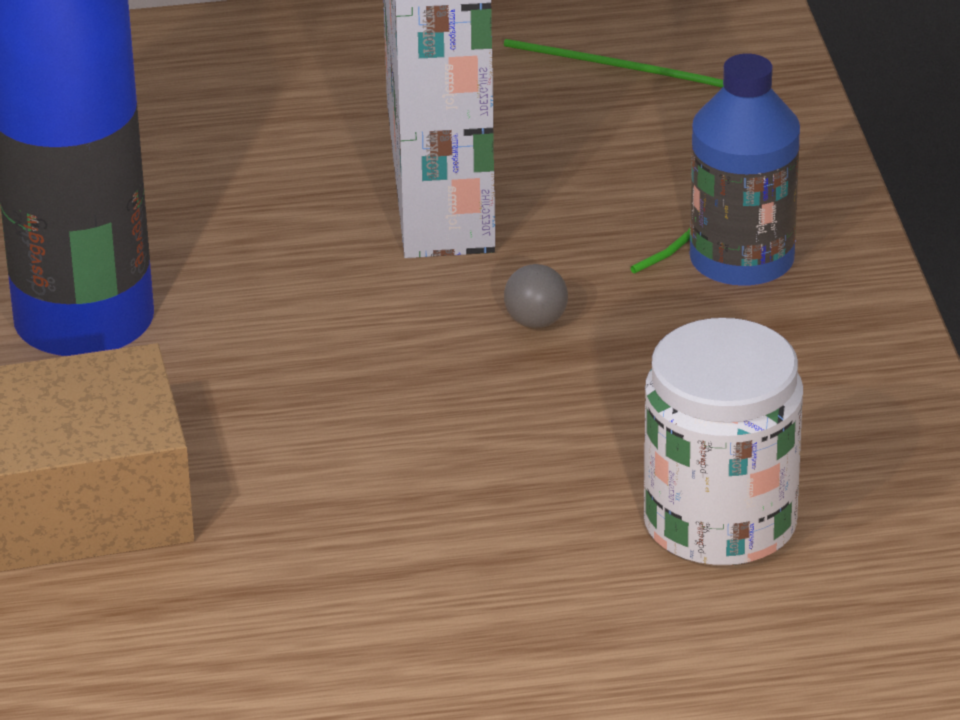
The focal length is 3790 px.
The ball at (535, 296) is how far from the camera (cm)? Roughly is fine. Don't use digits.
Two hundred thirty-two centimetres.
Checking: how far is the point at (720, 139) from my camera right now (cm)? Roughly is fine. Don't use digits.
Two hundred thirty-three centimetres.
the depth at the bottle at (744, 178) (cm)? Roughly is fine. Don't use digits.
Two hundred thirty-three centimetres.
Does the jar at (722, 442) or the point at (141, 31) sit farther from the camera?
The point at (141, 31).
